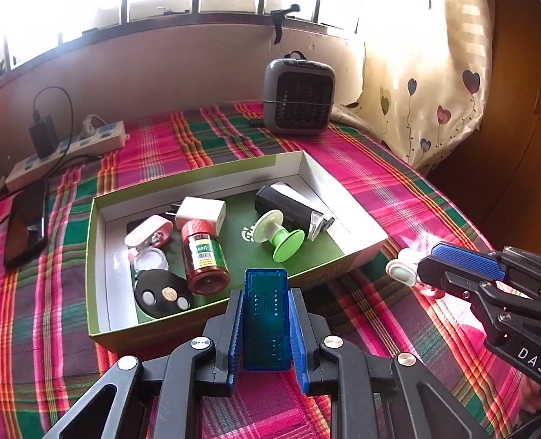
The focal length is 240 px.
**What is the Euclidean distance between the black lighter near [287, 207] and the pink case near [148, 232]?**
12.3 cm

**What is the Euclidean distance between the black key fob near [162, 295] and the translucent blue block near [266, 318]?**
8.0 cm

**What is the Euclidean distance between the curtain near [433, 69] and the spot at pixel [71, 178]?**
77.0 cm

**What is the Euclidean distance between the power strip near [73, 151] and the white charger near [201, 213]?**
29.0 cm

**What is the Euclidean distance between the grey heater near [299, 99] and the red-capped bottle near [203, 256]?**
30.0 cm

**What is the Euclidean distance between the open green box near [99, 281] and the green suction holder near [280, 236]?**
15.2 cm

**For the red-capped bottle near [203, 256] and the translucent blue block near [266, 318], which is farther from the camera?**
the red-capped bottle

